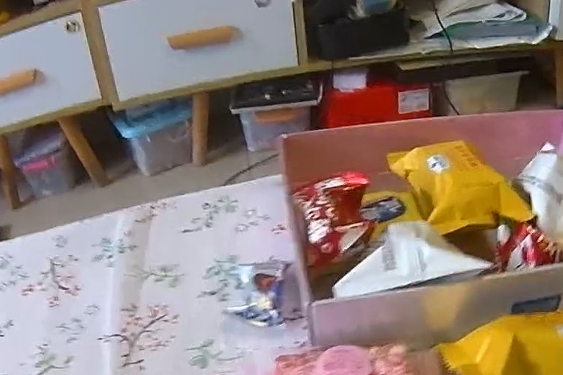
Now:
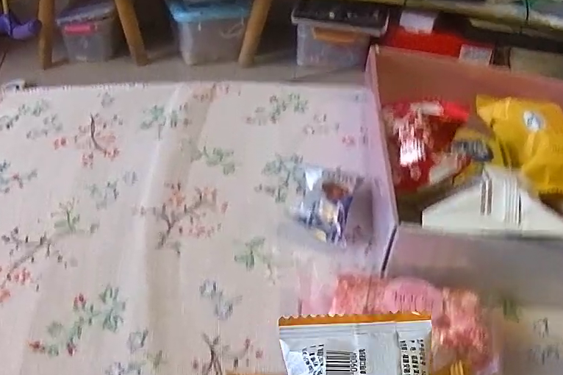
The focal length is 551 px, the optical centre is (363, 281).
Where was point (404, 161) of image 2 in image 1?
[314, 240]
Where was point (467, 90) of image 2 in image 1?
[378, 149]
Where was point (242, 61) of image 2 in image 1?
[197, 160]
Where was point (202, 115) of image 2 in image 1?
[145, 236]
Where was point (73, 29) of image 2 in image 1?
[32, 167]
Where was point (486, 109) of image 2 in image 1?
[397, 164]
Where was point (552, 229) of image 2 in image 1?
[457, 267]
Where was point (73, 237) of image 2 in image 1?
[52, 373]
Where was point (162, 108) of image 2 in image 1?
[109, 239]
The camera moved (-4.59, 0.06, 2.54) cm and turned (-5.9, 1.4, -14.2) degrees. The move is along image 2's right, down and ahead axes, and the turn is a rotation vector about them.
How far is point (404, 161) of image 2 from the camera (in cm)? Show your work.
Same point in image 1: (314, 240)
Lens distortion: small
With the camera's turn undone = (314, 240) rotated by (5.9, -1.4, 14.2) degrees = (319, 170)
Parallax in x = 319 - 404 = -85 px
Pixels from centre = 319 - 363 = -44 px
Depth = (focal length × move right - pixels from centre × move ahead) / parallax = (551 × (-4.59) - (-44) × 2.54) / (-85) = (-2529.09 - (-111.76)) / (-85) = -2417.33 / (-85) = 28.4 cm
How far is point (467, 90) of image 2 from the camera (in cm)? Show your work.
Same point in image 1: (378, 149)
Lens distortion: too large to triangulate
Depth by eye ≈ 39.1 cm
